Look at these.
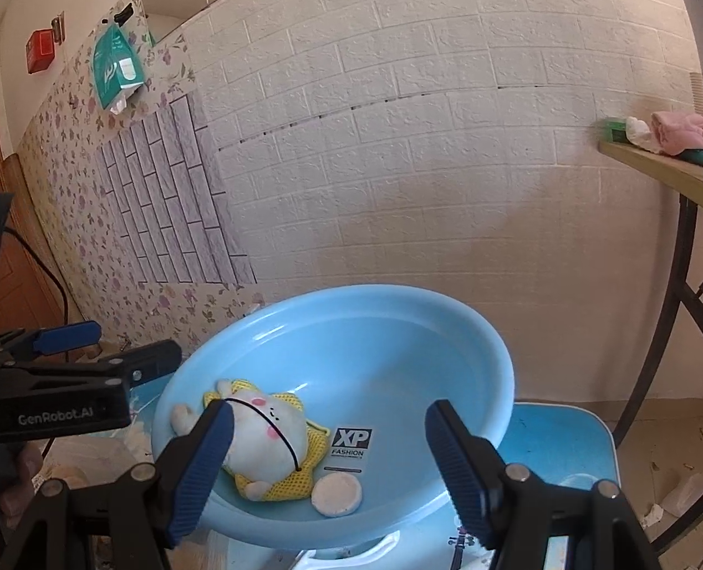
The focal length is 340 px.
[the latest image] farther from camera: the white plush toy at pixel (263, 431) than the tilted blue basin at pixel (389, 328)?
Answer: no
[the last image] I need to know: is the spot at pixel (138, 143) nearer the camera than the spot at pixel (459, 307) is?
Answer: no
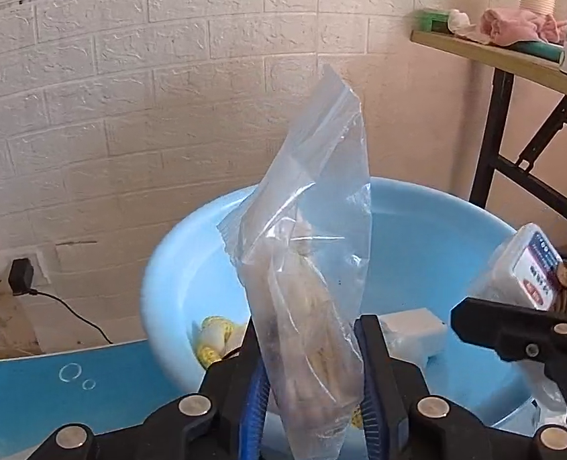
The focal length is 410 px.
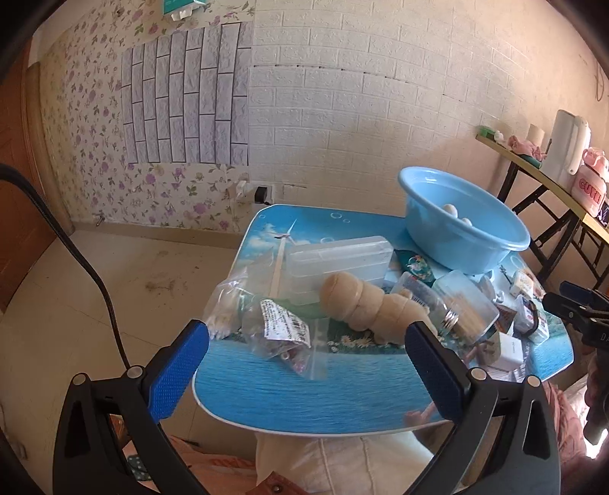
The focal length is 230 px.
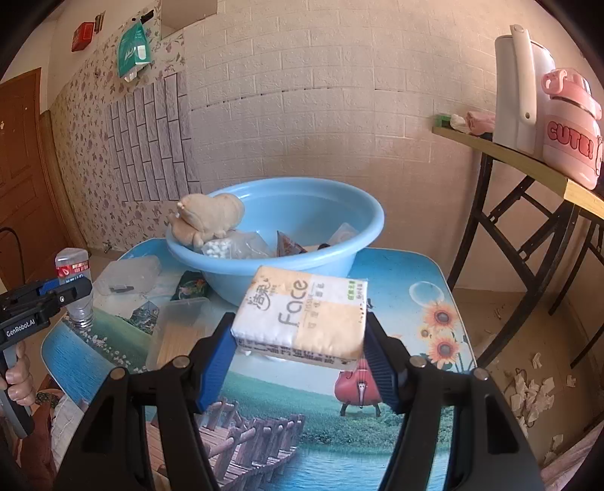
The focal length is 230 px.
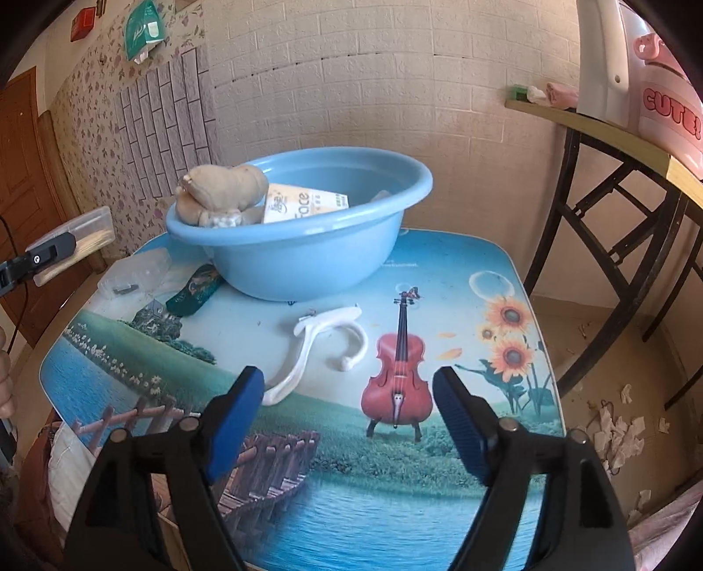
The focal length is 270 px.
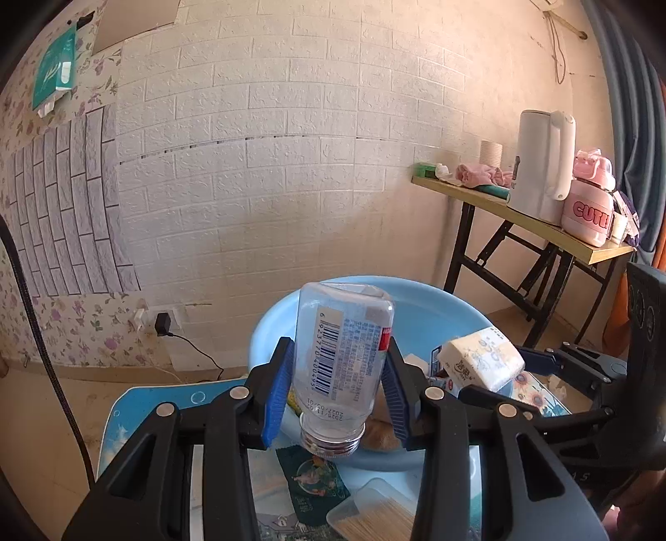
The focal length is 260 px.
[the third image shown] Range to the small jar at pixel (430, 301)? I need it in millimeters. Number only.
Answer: 218
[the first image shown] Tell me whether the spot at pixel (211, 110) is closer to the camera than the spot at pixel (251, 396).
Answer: no
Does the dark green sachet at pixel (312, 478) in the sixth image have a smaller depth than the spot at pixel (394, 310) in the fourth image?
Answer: yes
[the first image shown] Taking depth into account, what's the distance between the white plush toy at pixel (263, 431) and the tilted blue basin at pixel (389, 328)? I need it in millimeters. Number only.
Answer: 150
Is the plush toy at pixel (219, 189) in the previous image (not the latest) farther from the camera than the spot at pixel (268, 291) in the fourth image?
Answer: yes
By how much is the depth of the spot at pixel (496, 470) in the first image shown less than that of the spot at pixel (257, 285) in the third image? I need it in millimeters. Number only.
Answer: 194
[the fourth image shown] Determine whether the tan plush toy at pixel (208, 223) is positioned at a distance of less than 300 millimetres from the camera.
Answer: yes
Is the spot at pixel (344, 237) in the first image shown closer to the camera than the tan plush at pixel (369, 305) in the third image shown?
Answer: no
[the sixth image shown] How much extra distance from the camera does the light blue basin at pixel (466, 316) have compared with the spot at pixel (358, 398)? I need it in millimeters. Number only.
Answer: 181
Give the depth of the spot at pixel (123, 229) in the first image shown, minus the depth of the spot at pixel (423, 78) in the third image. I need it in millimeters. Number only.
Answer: 531
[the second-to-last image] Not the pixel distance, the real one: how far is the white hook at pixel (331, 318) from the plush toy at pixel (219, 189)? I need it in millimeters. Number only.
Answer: 131
